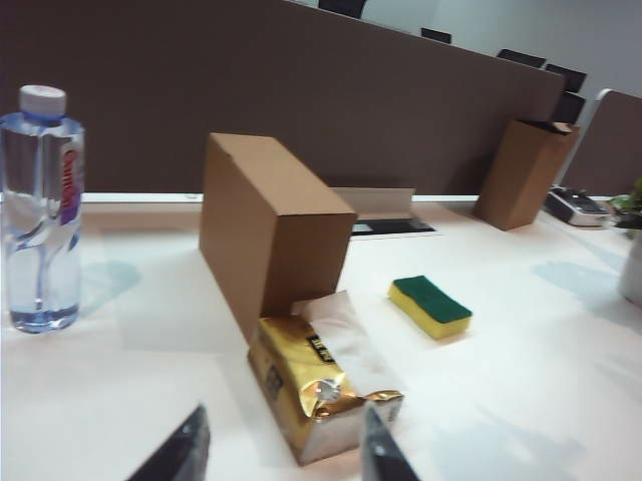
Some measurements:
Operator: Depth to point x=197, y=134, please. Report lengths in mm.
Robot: 727
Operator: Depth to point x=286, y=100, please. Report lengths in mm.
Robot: 770
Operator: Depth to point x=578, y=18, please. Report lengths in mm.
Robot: 3537
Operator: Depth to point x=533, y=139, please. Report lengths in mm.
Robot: 987
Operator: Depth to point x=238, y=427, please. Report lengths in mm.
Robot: 413
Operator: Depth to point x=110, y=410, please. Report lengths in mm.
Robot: 397
